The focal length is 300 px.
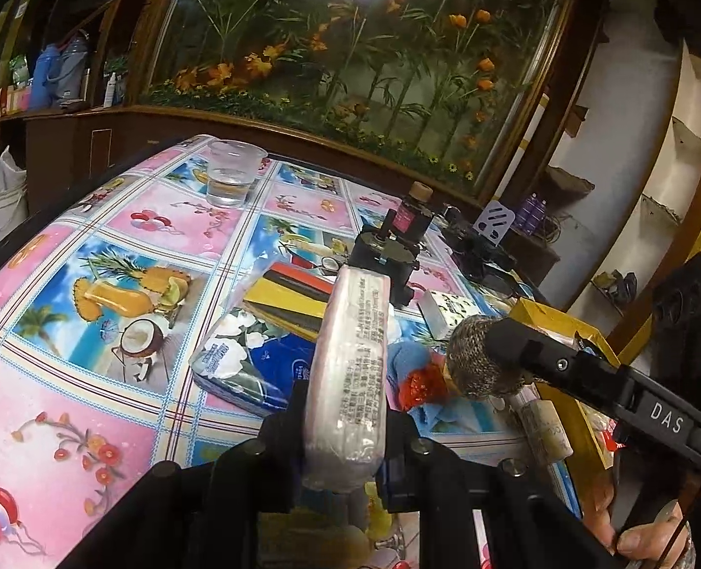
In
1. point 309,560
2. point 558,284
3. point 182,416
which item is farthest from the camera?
point 558,284

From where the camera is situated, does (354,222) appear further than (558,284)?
No

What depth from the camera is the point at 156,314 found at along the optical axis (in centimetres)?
18.4

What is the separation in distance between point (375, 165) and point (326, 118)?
31.6 centimetres

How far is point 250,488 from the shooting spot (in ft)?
0.186

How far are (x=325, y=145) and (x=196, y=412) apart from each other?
125.9 cm

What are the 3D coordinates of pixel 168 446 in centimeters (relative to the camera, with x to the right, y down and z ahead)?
(-9.5, 8.3, 11.9)

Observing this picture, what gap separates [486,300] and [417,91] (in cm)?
124.0

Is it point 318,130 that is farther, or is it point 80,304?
point 318,130

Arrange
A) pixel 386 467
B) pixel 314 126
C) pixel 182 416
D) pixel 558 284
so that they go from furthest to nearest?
pixel 558 284
pixel 314 126
pixel 182 416
pixel 386 467

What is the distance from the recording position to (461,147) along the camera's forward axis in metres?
1.393

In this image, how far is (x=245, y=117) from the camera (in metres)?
1.127

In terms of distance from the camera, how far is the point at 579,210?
1430 millimetres

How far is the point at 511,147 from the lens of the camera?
1.305 m

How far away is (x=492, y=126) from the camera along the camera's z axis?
4.333 feet

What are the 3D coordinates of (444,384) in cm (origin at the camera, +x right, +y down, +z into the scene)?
(6.9, 7.2, 20.4)

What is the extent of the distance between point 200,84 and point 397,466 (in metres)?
1.479

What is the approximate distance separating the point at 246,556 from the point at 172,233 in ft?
0.979

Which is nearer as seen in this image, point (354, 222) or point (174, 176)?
point (174, 176)

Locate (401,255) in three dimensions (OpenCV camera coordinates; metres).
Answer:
(0.047, -0.027, 0.275)

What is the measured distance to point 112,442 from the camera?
0.339ft

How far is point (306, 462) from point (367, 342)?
0.138 ft

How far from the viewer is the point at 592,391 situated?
9.3cm
